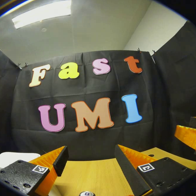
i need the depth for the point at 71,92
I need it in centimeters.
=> 84 centimeters.
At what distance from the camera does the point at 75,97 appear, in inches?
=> 32 inches.
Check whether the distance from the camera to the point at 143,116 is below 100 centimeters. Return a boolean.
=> True
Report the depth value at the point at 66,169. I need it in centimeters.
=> 47 centimeters.
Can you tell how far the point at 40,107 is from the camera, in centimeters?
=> 79 centimeters.
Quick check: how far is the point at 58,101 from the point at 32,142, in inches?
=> 23 inches.
